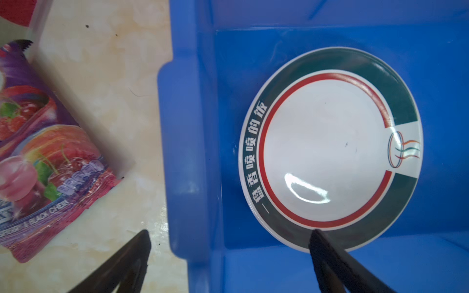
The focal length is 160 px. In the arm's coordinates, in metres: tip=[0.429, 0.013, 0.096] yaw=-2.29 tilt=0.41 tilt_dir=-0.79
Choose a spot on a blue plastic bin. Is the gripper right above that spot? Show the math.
Blue plastic bin: pixel (235, 39)
Where the gripper would land: (226, 190)
Error right in the image ≈ 0.008 m
Error up in the image ≈ 0.147 m
Image right, in the arm's axes = (cos(yaw), sin(yaw)) = (cos(-2.29), sin(-2.29)) = (-0.659, -0.752)
Image up, in the arm's axes = (-sin(yaw), cos(yaw)) = (0.752, -0.659)
Move = error right × image right + error up × image up = 0.008 × (-0.659, -0.752) + 0.147 × (0.752, -0.659) = (0.105, -0.103) m
New position = tip + move = (0.429, 0.013) + (0.105, -0.103) = (0.534, -0.090) m
Distance to move = √(0.105² + (-0.103)²) = 0.147 m
Lined up (within 0.02 m)? 0.147 ≥ 0.02, so no
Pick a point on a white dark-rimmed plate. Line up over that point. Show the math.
White dark-rimmed plate: pixel (331, 141)
Where the gripper would land: (226, 190)
Error right in the image ≈ 0.102 m
Error up in the image ≈ 0.051 m
Image right, in the arm's axes = (cos(yaw), sin(yaw)) = (cos(-2.29), sin(-2.29)) = (-0.659, -0.752)
Image up, in the arm's axes = (-sin(yaw), cos(yaw)) = (0.752, -0.659)
Move = error right × image right + error up × image up = 0.102 × (-0.659, -0.752) + 0.051 × (0.752, -0.659) = (-0.029, -0.110) m
New position = tip + move = (0.429, 0.013) + (-0.029, -0.110) = (0.400, -0.097) m
Distance to move = √((-0.029)² + (-0.110)²) = 0.114 m
Lined up already (within 0.02 m)? 0.114 ≥ 0.02, so no
